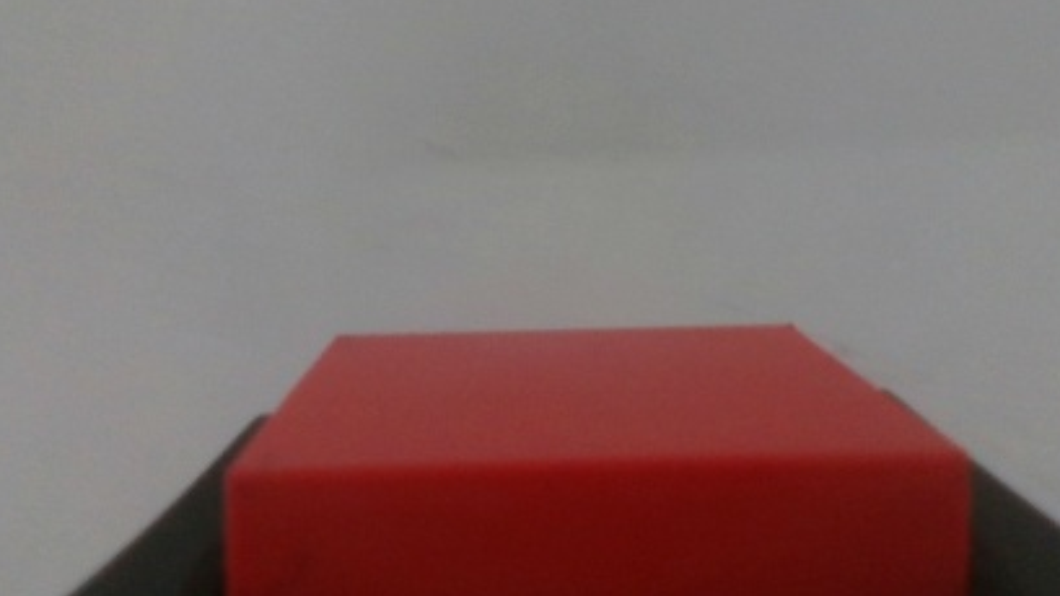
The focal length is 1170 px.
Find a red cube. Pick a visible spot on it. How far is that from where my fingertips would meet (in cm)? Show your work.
Where the fingertips would meet: pixel (599, 484), depth ≈ 11.9 cm
Red cube: pixel (599, 491), depth ≈ 9.0 cm
Ahead = object depth - fingertip depth = 9.0 - 11.9 = -2.9 cm
Right of the fingertips ≈ -0.1 cm
Down from the fingertips ≈ -0.6 cm
Straight-line distance = sqrt(ahead^2 + right^2 + down^2) = sqrt((-2.9)^2 + (-0.1)^2 + (-0.6)^2) = 3.0 cm
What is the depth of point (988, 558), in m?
0.084
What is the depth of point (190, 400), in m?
0.201
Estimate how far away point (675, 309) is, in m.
0.205
